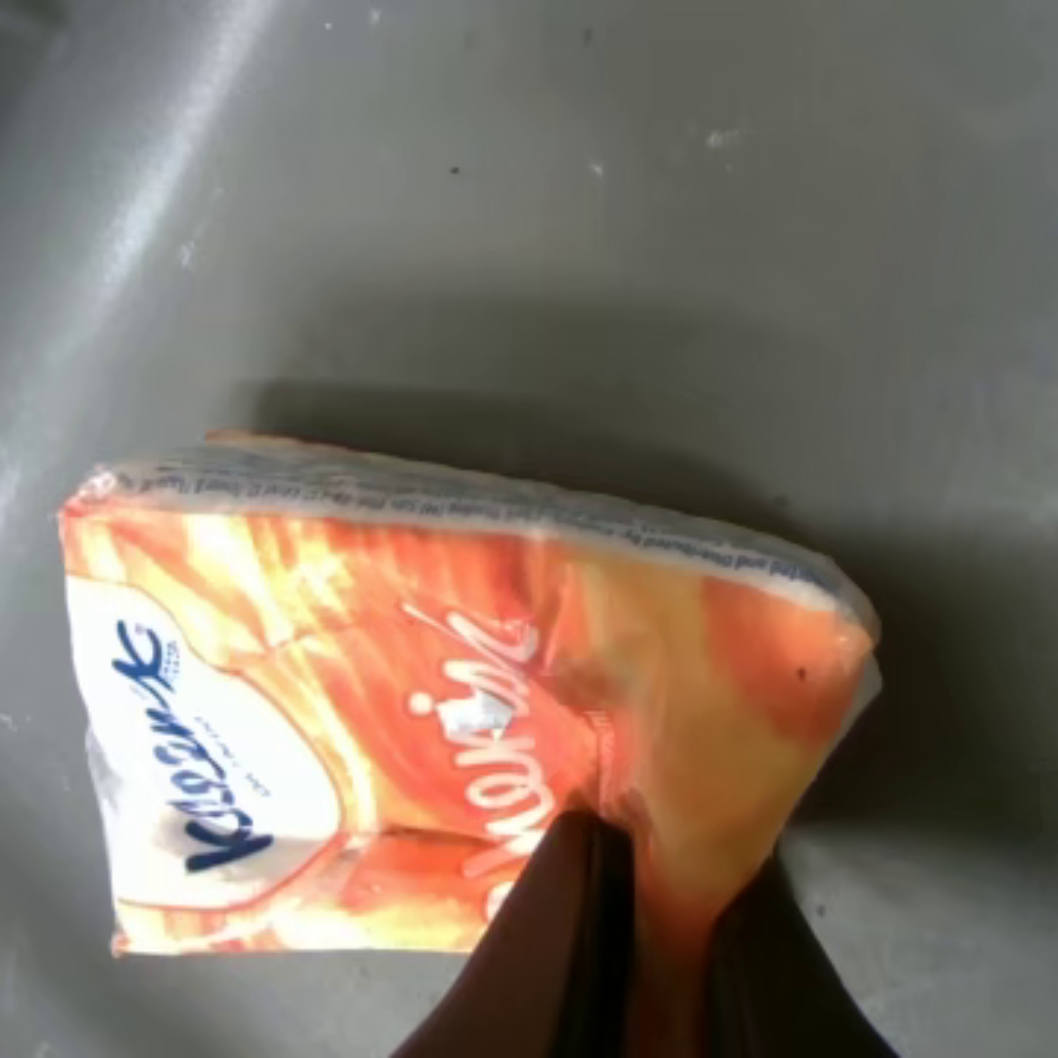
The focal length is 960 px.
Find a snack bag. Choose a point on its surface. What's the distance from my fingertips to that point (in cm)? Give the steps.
Where the fingertips would meet: at (647, 869), depth: about 9.5 cm
Snack bag: at (407, 650), depth: about 8.7 cm
Forward = object depth - fingertip depth = 8.7 - 9.5 = -0.8 cm
Right of the fingertips: about -2.2 cm
Down from the fingertips: about -2.3 cm
Straight-line distance = sqrt(forward^2 + right^2 + down^2) = sqrt((-0.8)^2 + (-2.2)^2 + (-2.3)^2) = 3.3 cm
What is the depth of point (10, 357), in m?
0.113
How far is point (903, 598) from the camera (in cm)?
9.6
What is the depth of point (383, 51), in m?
0.099
